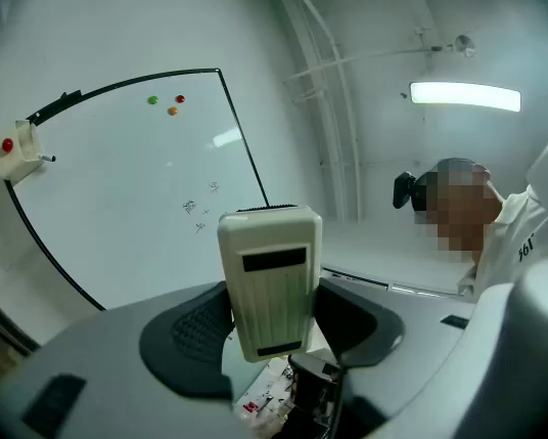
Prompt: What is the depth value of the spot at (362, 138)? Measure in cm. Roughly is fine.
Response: 183 cm

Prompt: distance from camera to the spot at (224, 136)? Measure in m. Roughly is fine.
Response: 0.61 m

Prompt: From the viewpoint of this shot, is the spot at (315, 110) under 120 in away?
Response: Yes

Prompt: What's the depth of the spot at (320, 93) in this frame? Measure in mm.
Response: 1452 mm

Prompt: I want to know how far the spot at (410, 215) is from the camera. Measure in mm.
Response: 1963 mm

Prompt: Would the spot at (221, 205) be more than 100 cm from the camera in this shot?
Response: No

